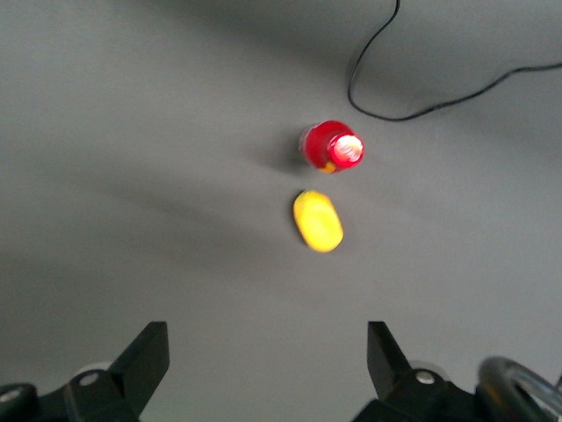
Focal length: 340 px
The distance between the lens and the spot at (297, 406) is 51.2 centimetres.
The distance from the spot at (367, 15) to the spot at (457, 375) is 52.7 centimetres.
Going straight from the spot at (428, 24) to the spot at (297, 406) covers 55.7 centimetres.
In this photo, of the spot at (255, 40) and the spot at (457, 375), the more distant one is the spot at (457, 375).
